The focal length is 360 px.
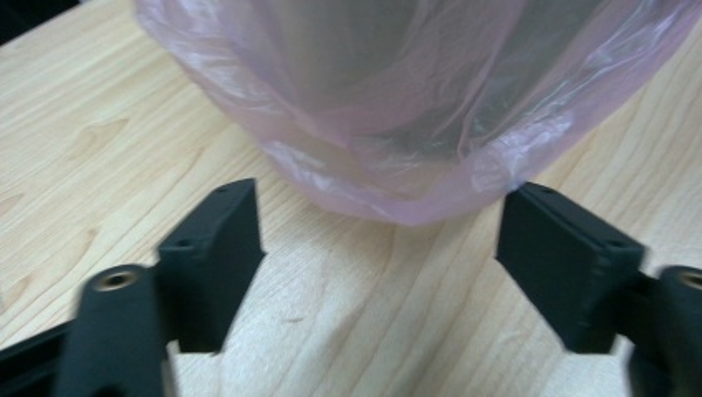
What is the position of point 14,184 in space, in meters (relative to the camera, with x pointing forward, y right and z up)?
(0.198, -0.187, 0.008)

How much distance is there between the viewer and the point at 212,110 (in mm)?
206

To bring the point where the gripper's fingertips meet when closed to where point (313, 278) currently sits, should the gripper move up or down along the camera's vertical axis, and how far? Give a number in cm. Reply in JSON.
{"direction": "down", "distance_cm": 2.4}

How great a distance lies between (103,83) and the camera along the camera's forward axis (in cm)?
23.9

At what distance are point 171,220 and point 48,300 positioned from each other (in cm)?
6.0

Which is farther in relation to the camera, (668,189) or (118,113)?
(118,113)

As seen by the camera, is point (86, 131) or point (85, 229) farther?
point (86, 131)

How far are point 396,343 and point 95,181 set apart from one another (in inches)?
6.91

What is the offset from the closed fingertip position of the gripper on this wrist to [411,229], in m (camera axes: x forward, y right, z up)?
(0.035, 0.015, -0.005)

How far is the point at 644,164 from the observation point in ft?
0.485

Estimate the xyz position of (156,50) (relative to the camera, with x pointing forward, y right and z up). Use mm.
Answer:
(251, -137, 104)

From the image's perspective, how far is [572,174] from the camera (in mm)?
150

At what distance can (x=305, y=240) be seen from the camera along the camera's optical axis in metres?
0.152

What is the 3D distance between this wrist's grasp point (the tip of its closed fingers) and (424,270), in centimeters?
3.7

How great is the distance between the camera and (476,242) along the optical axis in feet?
0.463

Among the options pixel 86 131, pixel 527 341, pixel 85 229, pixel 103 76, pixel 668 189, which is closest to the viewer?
pixel 527 341

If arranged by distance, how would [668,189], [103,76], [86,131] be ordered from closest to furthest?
[668,189]
[86,131]
[103,76]

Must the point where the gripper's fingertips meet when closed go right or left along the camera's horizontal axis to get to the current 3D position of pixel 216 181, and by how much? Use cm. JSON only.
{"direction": "left", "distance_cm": 7.6}

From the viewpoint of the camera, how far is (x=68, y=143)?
0.689 ft

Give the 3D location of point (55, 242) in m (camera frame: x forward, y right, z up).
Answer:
(0.171, -0.142, -0.021)

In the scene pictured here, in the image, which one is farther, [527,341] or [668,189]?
[668,189]

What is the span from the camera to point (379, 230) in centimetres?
15.0

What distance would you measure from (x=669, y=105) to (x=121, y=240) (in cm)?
25.8

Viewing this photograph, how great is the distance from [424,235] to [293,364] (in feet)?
0.227

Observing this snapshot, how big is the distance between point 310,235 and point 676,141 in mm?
160

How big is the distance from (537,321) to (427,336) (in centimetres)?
3.8

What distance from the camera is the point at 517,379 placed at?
0.377 ft
